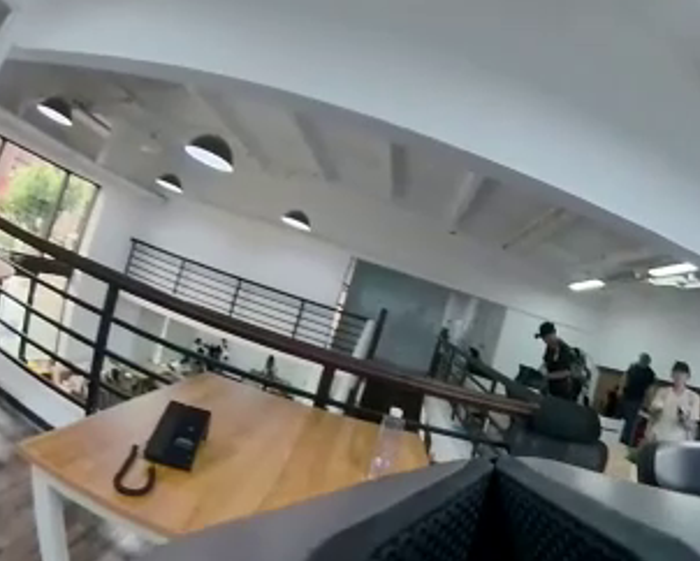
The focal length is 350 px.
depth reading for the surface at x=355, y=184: 6.9 metres
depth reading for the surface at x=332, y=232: 7.2 metres
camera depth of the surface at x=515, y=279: 6.5 metres
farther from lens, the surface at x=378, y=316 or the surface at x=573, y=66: the surface at x=378, y=316
